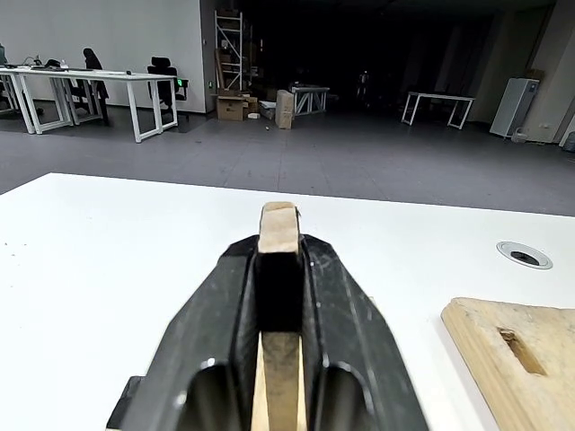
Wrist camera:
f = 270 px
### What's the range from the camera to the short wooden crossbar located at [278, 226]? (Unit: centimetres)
Looks like 8.3 cm.

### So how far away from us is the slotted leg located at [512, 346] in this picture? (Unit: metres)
I'd estimate 0.184 m.

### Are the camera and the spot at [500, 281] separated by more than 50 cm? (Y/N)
N.

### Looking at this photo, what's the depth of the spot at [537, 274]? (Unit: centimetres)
That's 30.3 cm.

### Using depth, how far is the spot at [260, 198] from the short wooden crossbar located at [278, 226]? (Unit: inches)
~13.1 in

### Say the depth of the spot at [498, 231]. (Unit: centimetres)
Looks like 38.2 cm.

